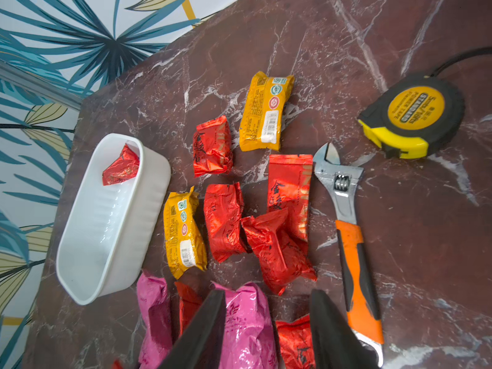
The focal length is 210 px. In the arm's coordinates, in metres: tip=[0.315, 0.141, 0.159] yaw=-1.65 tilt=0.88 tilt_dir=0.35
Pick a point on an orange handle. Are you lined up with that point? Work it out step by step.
Orange handle: pixel (364, 318)
Where the gripper would land if lowered straight down: (329, 274)
Error right in the picture ≈ 0.031 m
Error up in the picture ≈ -0.032 m
Picture right, in the arm's axes = (cos(yaw), sin(yaw)) = (cos(-1.65), sin(-1.65)) = (-0.079, -0.997)
Picture up, in the arm's axes = (-sin(yaw), cos(yaw)) = (0.997, -0.079)
Move = error right · picture right + error up · picture up = 0.031 · (-0.079, -0.997) + (-0.032) · (0.997, -0.079) = (-0.034, -0.028) m
Goal = tip + move = (0.315, 0.141) + (-0.034, -0.028) = (0.281, 0.113) m
Length of the move = √((-0.034)² + (-0.028)²) = 0.044 m
Lined up (within 0.02 m)? 0.044 ≥ 0.02, so no
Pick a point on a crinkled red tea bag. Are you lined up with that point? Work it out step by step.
Crinkled red tea bag: pixel (284, 262)
Where the gripper would land if lowered straight down: (329, 274)
Error right in the picture ≈ -0.033 m
Error up in the picture ≈ 0.012 m
Picture right, in the arm's axes = (cos(yaw), sin(yaw)) = (cos(-1.65), sin(-1.65)) = (-0.079, -0.997)
Picture up, in the arm's axes = (-sin(yaw), cos(yaw)) = (0.997, -0.079)
Move = error right · picture right + error up · picture up = -0.033 · (-0.079, -0.997) + 0.012 · (0.997, -0.079) = (0.015, 0.032) m
Goal = tip + move = (0.315, 0.141) + (0.015, 0.032) = (0.330, 0.173) m
Length of the move = √(0.015² + 0.032²) = 0.035 m
Lined up (within 0.02 m)? 0.035 ≥ 0.02, so no
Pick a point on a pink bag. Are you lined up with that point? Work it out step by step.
Pink bag: pixel (249, 337)
Where the gripper would land if lowered straight down: (329, 274)
Error right in the picture ≈ -0.073 m
Error up in the picture ≈ -0.053 m
Picture right, in the arm's axes = (cos(yaw), sin(yaw)) = (cos(-1.65), sin(-1.65)) = (-0.079, -0.997)
Picture up, in the arm's axes = (-sin(yaw), cos(yaw)) = (0.997, -0.079)
Move = error right · picture right + error up · picture up = -0.073 · (-0.079, -0.997) + (-0.053) · (0.997, -0.079) = (-0.047, 0.077) m
Goal = tip + move = (0.315, 0.141) + (-0.047, 0.077) = (0.268, 0.218) m
Length of the move = √((-0.047)² + 0.077²) = 0.090 m
Lined up (within 0.02 m)? 0.090 ≥ 0.02, so no
